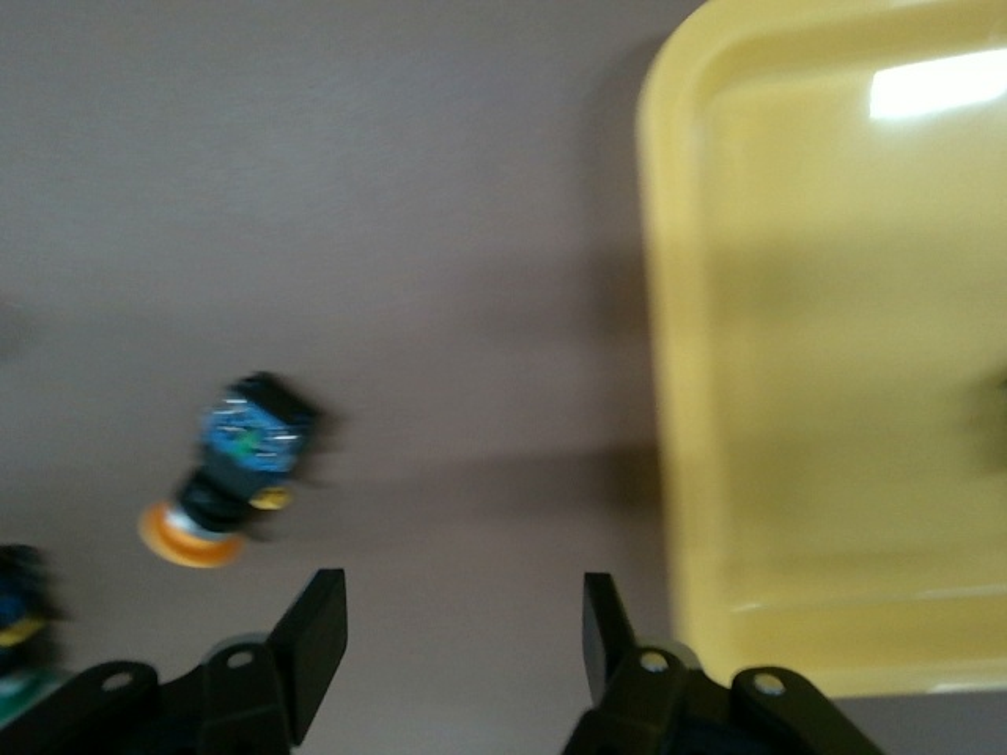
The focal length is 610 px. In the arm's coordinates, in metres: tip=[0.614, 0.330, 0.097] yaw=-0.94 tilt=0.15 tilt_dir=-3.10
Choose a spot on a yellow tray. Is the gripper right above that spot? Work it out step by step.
Yellow tray: pixel (677, 315)
Spot straight below the gripper: (500, 461)
Error right in the picture ≈ 0.065 m
Error up in the picture ≈ 0.068 m
Picture right, in the arm's axes = (cos(yaw), sin(yaw)) = (cos(-0.94), sin(-0.94)) = (0.590, -0.808)
Picture up, in the arm's axes = (-sin(yaw), cos(yaw)) = (0.808, 0.590)
Move = error right * picture right + error up * picture up = 0.065 * (0.590, -0.808) + 0.068 * (0.808, 0.590) = (0.093, -0.012) m
Goal = tip + move = (0.614, 0.330) + (0.093, -0.012) = (0.707, 0.318) m
Length of the move = sqrt(0.093^2 + (-0.012)^2) = 0.094 m
Lined up (within 0.02 m)? 0.094 >= 0.02, so no
